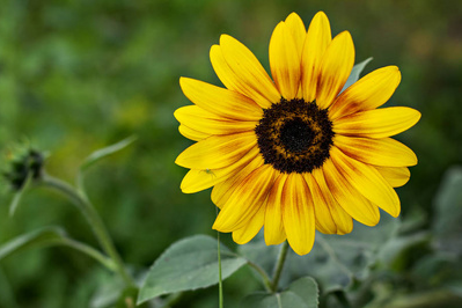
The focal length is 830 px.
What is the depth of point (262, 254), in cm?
51.4
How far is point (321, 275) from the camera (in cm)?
51.9
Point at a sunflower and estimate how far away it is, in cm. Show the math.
Pixel: (295, 137)
Edges: (175, 114), (416, 160)
Apparent size = √((416 - 175)² + (160 - 114)²) = 245 px
Real size ≈ 12.5 cm
Depth = focal length · real size / apparent size = 830 · 12.5 / 245 = 42.3 cm
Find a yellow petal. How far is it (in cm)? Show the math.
Pixel: (314, 53)
Edges: (305, 100), (322, 12)
Apparent size = √((322 - 305)² + (100 - 12)²) = 90 px
Real size ≈ 4.4 cm
Depth = focal length · real size / apparent size = 830 · 4.4 / 90 = 40.6 cm
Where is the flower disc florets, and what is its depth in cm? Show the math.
Pixel: (294, 136)
Edges: (255, 127), (331, 144)
Apparent size = √((331 - 255)² + (144 - 127)²) = 78 px
Real size ≈ 4.0 cm
Depth = focal length · real size / apparent size = 830 · 4.0 / 78 = 42.6 cm
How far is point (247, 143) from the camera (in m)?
0.435
